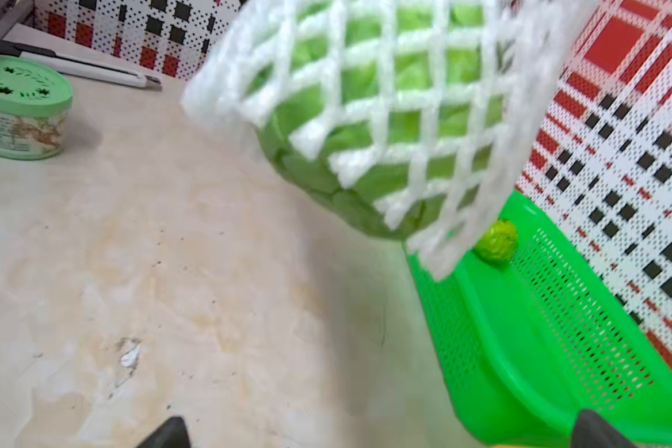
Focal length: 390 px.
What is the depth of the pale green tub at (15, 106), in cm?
32.5
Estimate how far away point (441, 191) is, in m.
0.073
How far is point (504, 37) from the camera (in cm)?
6.8
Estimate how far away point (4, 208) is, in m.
0.287
